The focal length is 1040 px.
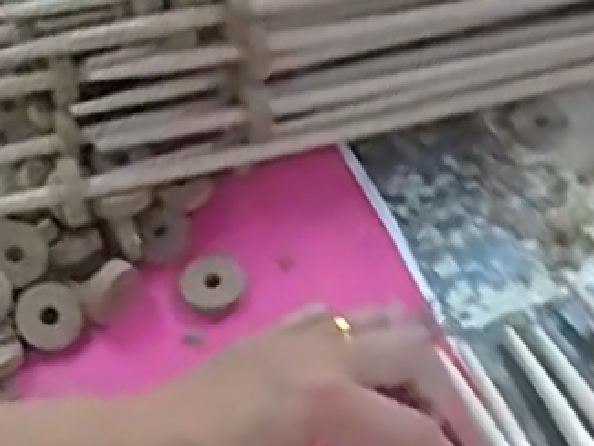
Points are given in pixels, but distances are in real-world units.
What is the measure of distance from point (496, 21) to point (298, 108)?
0.13 metres

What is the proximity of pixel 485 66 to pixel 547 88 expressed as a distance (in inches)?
1.84

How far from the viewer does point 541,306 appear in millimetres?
561

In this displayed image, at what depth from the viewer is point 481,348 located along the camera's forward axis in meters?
0.54

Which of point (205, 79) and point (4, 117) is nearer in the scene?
point (205, 79)

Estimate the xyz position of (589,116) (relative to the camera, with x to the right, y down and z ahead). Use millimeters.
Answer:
(174, -63, 645)

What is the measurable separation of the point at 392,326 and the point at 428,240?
148mm

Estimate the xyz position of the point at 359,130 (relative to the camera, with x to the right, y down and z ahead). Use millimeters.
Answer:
(35, -53, 605)

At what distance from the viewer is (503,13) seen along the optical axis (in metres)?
0.61

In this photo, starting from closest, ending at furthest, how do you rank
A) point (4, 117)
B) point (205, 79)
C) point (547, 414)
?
point (547, 414)
point (205, 79)
point (4, 117)

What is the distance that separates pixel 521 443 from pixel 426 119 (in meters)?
0.21

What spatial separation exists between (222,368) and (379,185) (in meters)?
0.23

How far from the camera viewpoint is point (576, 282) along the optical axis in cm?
57.2

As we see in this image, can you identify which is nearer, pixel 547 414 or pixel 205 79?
pixel 547 414

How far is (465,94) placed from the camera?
0.62m

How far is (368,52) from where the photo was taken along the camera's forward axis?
59.4 cm

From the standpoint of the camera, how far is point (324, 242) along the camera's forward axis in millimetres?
574

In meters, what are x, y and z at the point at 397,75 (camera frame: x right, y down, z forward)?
(0.056, -0.083, 0.605)

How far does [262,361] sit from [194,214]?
16.9cm

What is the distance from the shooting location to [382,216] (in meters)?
0.58

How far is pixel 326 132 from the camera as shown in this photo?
59.4cm

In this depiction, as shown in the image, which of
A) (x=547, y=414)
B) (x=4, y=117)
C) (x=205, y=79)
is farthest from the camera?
(x=4, y=117)
